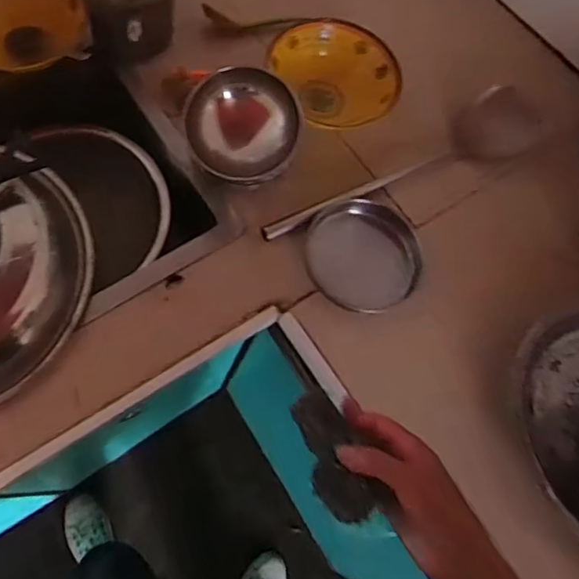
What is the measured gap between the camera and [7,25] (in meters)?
0.683

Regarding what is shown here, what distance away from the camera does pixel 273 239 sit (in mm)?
667

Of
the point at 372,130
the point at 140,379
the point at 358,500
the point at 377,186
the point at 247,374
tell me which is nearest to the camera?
the point at 358,500

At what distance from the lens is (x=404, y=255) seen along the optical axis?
2.283 ft

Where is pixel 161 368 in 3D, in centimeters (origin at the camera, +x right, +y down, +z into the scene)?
(-14.7, 8.8, 63.8)

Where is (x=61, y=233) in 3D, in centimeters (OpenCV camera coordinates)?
(-27.0, -6.5, 62.9)

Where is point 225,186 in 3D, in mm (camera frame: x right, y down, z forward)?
(-80, -128, 675)

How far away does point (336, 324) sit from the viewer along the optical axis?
66.5 cm

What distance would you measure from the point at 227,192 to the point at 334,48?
25.5 cm

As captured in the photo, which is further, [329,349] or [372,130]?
[372,130]

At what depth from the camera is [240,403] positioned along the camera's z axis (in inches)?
46.29

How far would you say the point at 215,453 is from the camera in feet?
4.207

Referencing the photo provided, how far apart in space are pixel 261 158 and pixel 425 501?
1.226ft

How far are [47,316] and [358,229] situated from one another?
37.4 cm

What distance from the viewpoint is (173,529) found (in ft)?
3.959

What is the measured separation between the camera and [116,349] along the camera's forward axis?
617 millimetres

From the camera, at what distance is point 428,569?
0.449 metres

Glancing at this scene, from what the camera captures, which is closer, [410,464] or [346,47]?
[410,464]

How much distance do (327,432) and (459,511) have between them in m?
0.104

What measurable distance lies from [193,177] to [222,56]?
25.6 centimetres

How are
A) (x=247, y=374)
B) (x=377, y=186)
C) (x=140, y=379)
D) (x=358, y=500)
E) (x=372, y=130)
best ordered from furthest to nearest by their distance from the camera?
(x=247, y=374) → (x=372, y=130) → (x=377, y=186) → (x=140, y=379) → (x=358, y=500)

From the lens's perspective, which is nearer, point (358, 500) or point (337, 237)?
point (358, 500)

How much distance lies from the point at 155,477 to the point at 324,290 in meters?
0.759
